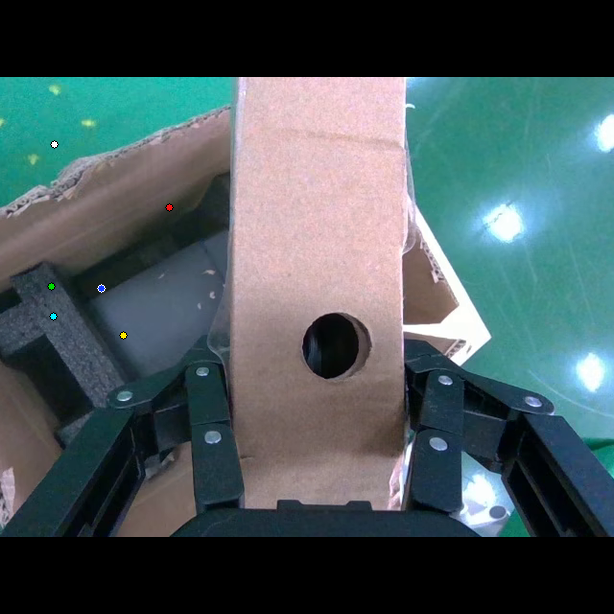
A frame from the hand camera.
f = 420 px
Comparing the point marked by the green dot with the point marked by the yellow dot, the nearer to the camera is the point marked by the green dot.
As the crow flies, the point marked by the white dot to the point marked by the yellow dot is 25.6 cm.
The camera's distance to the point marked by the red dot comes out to 51.8 cm.
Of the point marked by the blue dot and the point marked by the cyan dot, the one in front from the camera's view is the point marked by the cyan dot.
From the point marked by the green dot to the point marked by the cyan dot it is 3.2 cm.
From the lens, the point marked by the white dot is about 49.5 cm away.
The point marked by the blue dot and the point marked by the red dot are 16.4 cm apart.
